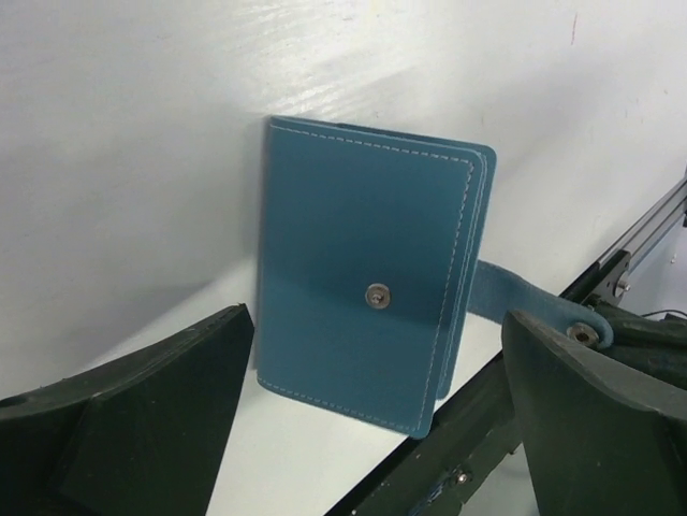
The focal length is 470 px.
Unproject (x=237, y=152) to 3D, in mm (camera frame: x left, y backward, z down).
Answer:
(35, -162, -36)

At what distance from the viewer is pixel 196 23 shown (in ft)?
0.464

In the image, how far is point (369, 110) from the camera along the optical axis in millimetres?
192

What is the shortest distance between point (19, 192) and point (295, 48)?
9.3 centimetres

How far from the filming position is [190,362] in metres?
0.109

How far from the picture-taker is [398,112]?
0.202 metres

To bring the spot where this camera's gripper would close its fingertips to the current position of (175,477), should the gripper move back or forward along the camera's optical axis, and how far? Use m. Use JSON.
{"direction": "back", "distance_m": 0.046}

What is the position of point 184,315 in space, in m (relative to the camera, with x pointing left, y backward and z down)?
(0.055, -0.170, 0.020)

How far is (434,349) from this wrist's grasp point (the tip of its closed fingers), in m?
0.026

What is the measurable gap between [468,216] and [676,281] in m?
0.667

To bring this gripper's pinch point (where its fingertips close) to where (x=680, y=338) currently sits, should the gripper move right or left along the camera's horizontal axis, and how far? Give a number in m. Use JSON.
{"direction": "right", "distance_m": 0.089}

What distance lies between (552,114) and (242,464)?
0.868ft

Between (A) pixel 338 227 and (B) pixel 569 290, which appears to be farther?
(B) pixel 569 290

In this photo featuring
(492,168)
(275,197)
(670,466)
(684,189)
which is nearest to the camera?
(670,466)

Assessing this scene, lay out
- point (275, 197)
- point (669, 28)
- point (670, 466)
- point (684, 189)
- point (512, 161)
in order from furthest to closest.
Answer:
1. point (684, 189)
2. point (669, 28)
3. point (512, 161)
4. point (275, 197)
5. point (670, 466)

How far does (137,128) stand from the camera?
0.141m

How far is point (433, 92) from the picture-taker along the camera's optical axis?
21.1 cm

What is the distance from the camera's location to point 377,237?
157 mm

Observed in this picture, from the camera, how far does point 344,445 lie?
257mm

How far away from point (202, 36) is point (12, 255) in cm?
8.0

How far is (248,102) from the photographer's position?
0.520 feet

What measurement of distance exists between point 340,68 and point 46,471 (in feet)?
0.503

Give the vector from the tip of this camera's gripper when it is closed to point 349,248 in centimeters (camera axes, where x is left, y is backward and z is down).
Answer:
(0.9, -1.3, -2.1)

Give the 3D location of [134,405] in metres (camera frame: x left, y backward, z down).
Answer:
(0.037, -0.088, 0.027)

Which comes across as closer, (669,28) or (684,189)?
(669,28)

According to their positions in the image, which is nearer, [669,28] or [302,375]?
[302,375]

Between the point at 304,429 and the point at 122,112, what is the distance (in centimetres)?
16.2
